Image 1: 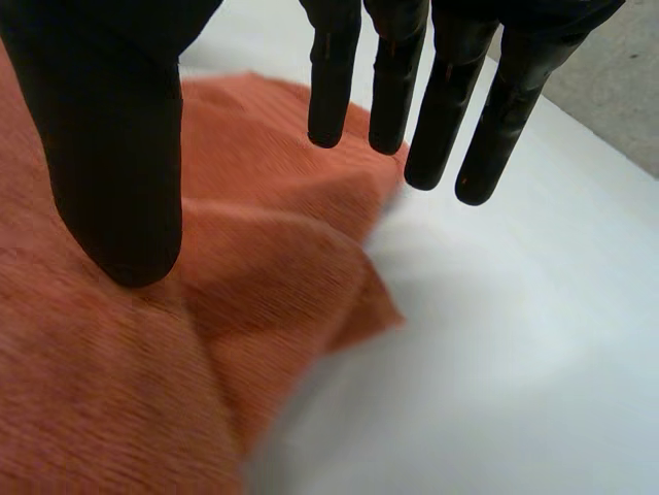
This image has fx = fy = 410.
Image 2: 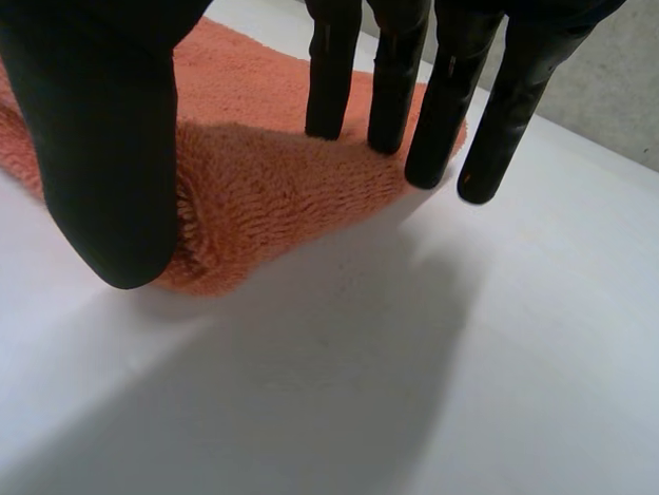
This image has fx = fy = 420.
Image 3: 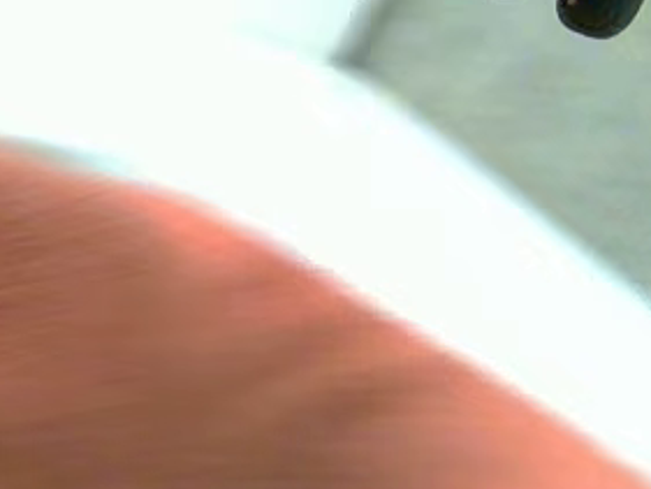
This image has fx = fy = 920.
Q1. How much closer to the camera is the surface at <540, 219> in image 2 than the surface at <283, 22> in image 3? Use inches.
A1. 22.6 inches.

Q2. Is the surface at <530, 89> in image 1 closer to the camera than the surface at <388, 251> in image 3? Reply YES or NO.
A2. YES.

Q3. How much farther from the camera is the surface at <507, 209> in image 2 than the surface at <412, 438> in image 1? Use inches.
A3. 3.3 inches.

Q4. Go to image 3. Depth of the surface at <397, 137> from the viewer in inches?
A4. 28.5 inches.

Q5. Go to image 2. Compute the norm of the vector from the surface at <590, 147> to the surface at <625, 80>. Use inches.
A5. 4.0 inches.

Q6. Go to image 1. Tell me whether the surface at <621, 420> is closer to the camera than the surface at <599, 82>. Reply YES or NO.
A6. YES.

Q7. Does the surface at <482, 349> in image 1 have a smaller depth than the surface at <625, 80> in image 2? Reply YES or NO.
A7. YES.

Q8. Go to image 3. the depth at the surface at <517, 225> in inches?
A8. 26.5 inches.

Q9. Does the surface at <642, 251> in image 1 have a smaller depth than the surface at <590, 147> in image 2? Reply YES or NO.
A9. YES.

